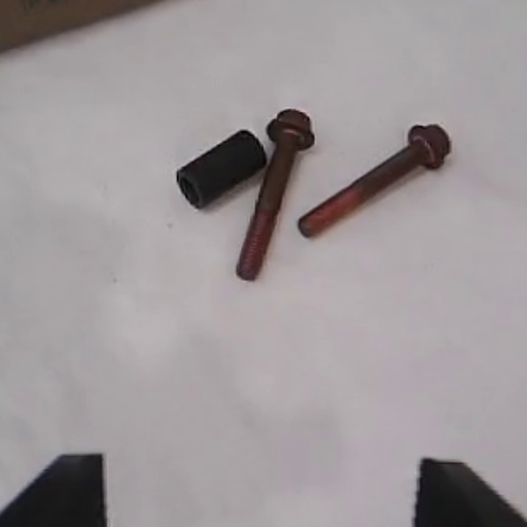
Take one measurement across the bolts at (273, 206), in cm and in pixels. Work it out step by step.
Physical span ≈ 6.4 cm
Endpoints: (259, 272), (295, 111)
Span in pixels = √((295 - 259)² + (272 - 111)²) = 165 px
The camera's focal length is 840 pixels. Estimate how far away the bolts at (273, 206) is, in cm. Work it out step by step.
Distance from the camera = focal length · physical span / span in pixels = 840 · 6.4 / 165 = 32.6 cm
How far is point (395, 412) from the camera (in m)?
0.297
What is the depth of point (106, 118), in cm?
33.1
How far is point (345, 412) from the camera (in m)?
0.295
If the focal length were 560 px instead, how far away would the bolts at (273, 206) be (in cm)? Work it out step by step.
Distance from the camera = focal length · physical span / span in pixels = 560 · 6.4 / 165 = 21.7 cm
